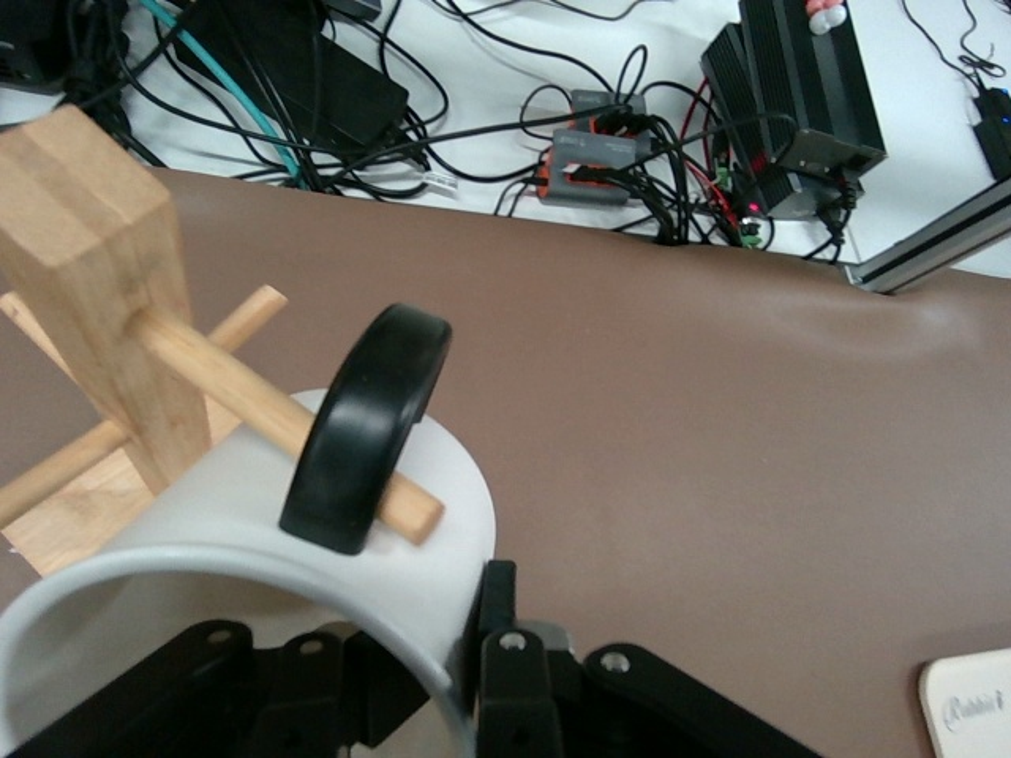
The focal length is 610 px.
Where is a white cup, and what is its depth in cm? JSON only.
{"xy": [206, 556], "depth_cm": 10.1}
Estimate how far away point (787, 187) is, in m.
0.69
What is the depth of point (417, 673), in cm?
10.8
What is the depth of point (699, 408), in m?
0.58
